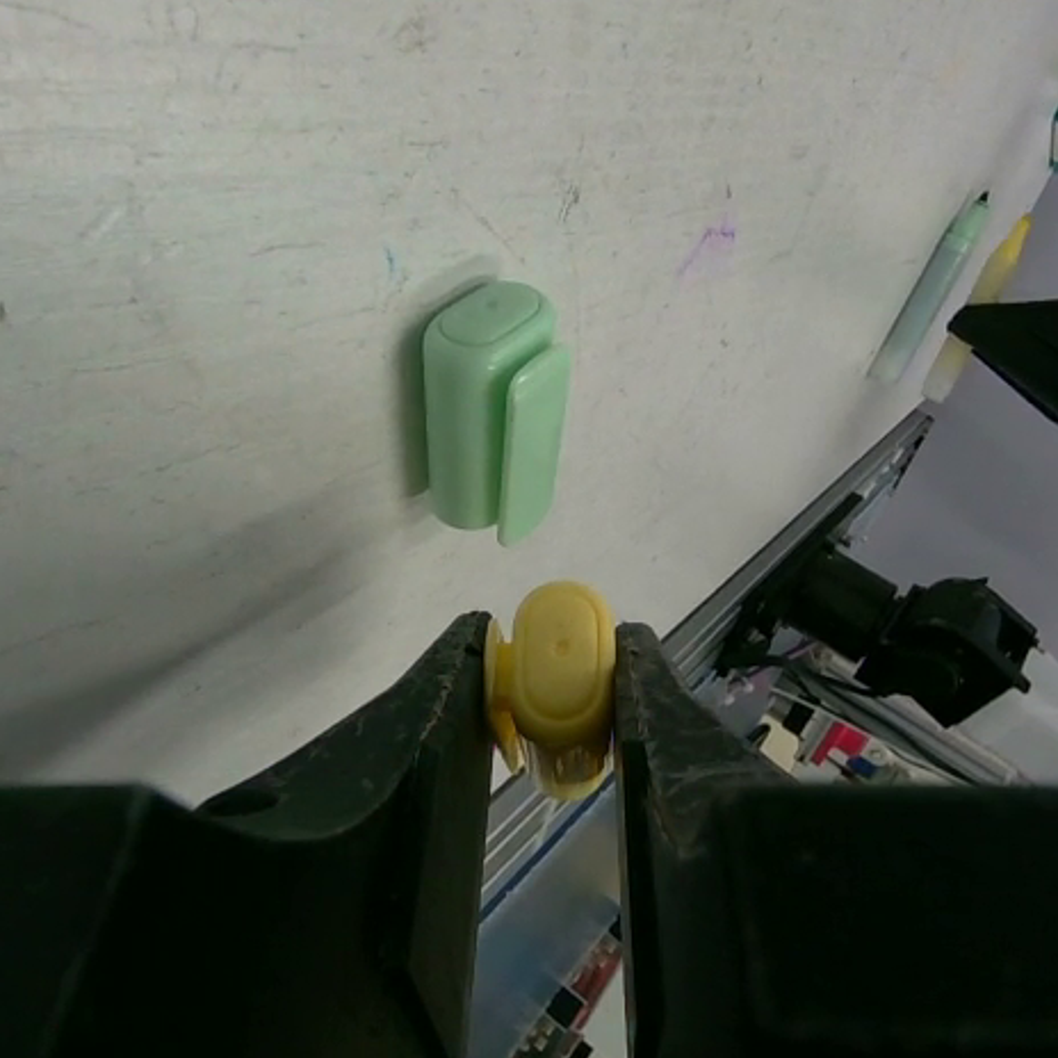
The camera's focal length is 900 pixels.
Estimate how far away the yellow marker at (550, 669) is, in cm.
13.7
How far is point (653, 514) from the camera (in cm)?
28.6
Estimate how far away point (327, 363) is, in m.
0.123
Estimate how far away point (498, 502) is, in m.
0.154
